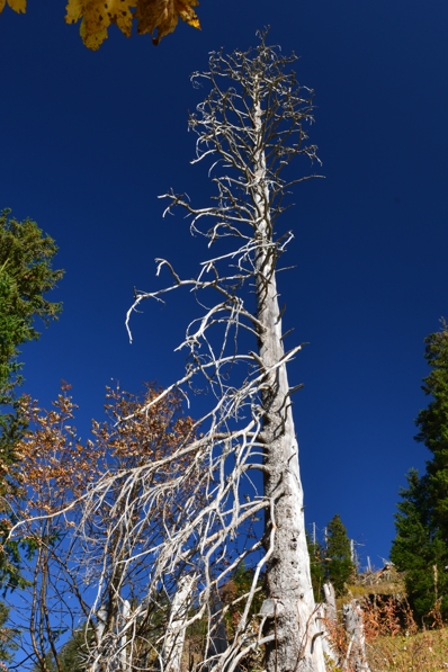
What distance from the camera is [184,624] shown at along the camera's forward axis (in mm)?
3359

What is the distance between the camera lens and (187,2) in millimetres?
1587

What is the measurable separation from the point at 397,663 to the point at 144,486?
12.0ft

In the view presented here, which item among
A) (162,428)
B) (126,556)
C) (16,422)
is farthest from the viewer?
(16,422)

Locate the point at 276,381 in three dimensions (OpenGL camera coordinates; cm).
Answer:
(45, -39, -460)

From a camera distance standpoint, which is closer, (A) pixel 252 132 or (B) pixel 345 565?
(A) pixel 252 132

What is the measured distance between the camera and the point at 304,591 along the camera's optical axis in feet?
12.3

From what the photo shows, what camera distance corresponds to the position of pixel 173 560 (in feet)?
11.9

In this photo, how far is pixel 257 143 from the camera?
630 centimetres

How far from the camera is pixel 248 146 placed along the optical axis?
21.0ft

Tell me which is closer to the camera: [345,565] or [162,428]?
[162,428]

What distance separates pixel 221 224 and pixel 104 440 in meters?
3.00

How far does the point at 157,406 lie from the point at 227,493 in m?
3.36

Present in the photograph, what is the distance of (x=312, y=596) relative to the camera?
386 centimetres

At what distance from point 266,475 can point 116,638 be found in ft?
5.15

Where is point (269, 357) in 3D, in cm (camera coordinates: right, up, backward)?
(42, -20, -484)

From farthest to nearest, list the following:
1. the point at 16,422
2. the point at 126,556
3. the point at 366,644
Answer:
the point at 16,422
the point at 366,644
the point at 126,556

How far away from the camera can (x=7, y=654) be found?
7.83m

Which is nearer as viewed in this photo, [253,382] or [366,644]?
[253,382]

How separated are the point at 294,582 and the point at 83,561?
7.17ft

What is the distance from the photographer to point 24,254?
1159 cm

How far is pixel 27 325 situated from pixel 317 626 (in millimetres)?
9288

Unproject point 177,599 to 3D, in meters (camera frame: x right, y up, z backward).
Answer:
(-0.33, -1.86, -3.75)
